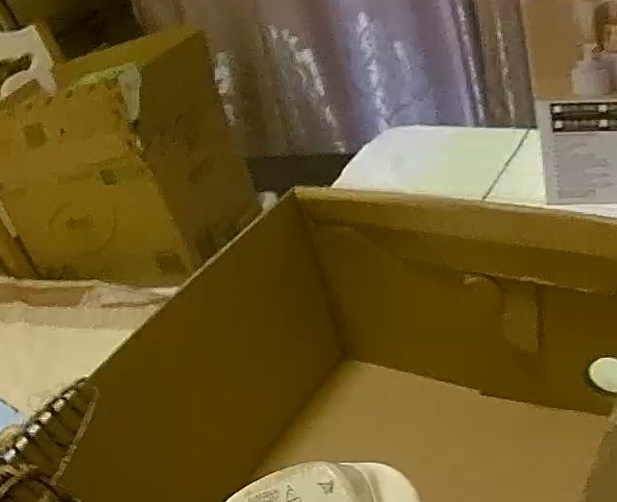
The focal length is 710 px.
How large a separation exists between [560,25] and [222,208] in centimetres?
88.2

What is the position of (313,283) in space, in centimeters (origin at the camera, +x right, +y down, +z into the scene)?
(0.3, 1.9, 42.6)

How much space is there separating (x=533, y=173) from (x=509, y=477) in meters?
0.331

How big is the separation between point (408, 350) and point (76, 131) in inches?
34.12

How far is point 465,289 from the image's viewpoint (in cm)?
36.7

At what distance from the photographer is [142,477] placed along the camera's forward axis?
32.8 centimetres

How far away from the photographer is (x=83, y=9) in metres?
1.759

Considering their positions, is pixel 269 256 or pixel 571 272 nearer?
pixel 571 272

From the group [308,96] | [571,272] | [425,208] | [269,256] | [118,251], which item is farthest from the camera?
[308,96]

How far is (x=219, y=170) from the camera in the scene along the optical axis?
4.193 feet

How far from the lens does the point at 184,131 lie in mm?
1179

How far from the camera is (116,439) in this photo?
1.030 feet

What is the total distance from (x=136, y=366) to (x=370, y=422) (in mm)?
152

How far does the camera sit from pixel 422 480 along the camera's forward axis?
363mm

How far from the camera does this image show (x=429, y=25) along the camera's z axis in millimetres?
1522

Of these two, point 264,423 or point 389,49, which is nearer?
point 264,423

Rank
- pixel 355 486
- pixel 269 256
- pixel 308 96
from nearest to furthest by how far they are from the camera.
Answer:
pixel 355 486 → pixel 269 256 → pixel 308 96

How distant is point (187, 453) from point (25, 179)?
3.329 feet

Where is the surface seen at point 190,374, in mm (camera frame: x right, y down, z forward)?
(-59, 61, 351)

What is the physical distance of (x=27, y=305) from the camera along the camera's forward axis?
124.9 cm

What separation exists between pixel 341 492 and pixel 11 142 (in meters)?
1.223

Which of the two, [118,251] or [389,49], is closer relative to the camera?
[118,251]

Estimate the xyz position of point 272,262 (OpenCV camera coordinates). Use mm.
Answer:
(-19, 6, 396)
